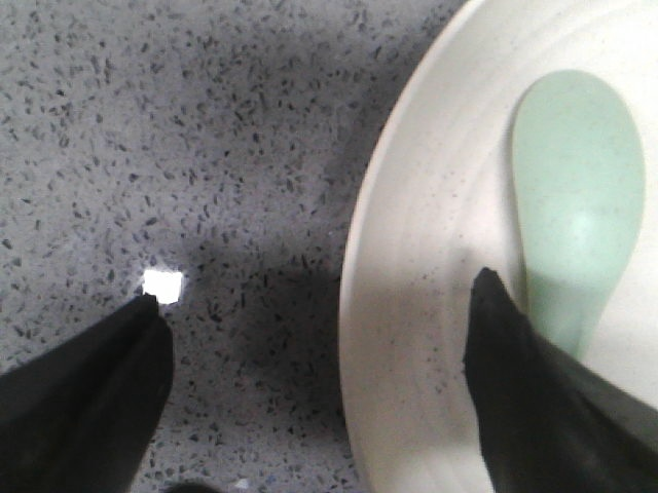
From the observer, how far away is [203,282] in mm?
144

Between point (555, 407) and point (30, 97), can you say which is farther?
point (30, 97)

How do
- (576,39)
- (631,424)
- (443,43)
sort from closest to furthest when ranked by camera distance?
(631,424)
(443,43)
(576,39)

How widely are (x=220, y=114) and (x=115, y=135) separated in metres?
0.030

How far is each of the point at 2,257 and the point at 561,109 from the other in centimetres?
15.7

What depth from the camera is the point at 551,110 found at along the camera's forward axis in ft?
0.438

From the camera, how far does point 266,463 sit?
14.6 cm

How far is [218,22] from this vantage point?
0.144m

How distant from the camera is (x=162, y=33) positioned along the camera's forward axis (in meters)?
0.143

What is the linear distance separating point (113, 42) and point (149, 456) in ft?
0.385

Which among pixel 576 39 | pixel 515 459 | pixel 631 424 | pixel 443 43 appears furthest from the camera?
pixel 576 39

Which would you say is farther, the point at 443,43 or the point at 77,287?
the point at 77,287

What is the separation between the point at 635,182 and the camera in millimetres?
129

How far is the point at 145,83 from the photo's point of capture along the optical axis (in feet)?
0.470

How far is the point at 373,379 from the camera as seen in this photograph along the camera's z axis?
12.6cm

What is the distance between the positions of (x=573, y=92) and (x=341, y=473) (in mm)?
124

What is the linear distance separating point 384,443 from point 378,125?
0.280ft

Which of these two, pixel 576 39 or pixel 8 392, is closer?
pixel 8 392

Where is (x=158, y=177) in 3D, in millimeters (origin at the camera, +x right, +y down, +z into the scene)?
(-49, -13, 144)

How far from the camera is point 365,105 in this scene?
0.479ft

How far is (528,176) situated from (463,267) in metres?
0.031

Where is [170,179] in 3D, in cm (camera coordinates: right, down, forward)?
(-4.5, -1.3, 14.4)

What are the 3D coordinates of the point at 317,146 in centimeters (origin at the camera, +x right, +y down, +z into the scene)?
(-0.4, -2.2, 14.5)
